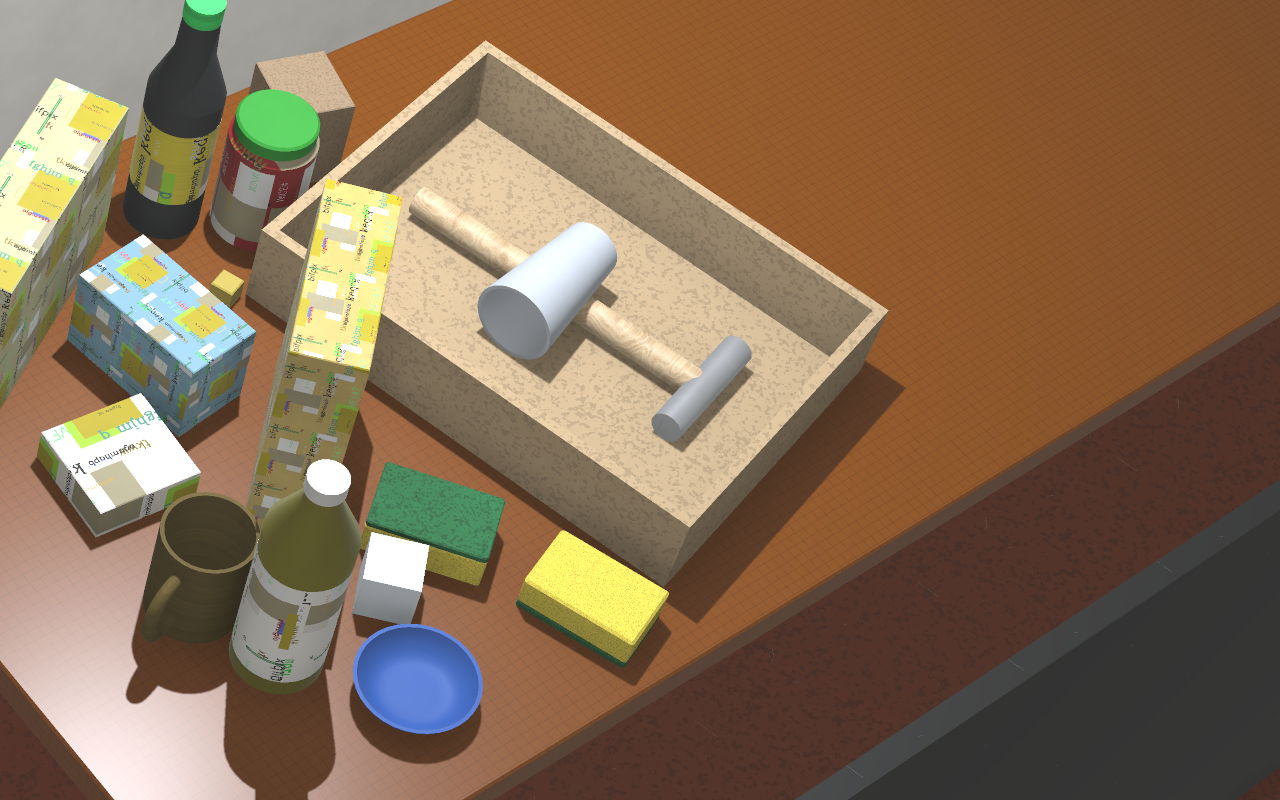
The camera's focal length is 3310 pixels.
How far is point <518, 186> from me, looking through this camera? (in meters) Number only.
2.71
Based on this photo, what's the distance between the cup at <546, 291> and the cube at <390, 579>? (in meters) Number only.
0.30
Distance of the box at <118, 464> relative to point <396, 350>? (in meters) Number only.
0.24
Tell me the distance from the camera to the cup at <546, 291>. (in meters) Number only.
2.55
